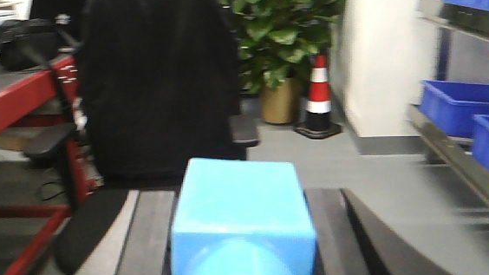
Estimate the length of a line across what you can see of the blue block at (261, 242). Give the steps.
Real size ≈ 2.9 cm
Endpoints: (172, 242), (316, 242)
Size in the image = 316 − 172 = 144 px
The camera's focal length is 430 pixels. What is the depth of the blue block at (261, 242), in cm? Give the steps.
Depth = focal length × real size ÷ size in the image = 430 × 2.9 ÷ 144 = 8.7 cm
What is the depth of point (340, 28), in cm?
267.6
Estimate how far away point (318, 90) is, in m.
2.512
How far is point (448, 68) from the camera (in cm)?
215.3
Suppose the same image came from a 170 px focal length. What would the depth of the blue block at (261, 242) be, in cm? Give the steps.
Depth = focal length × real size ÷ size in the image = 170 × 2.9 ÷ 144 = 3.4 cm
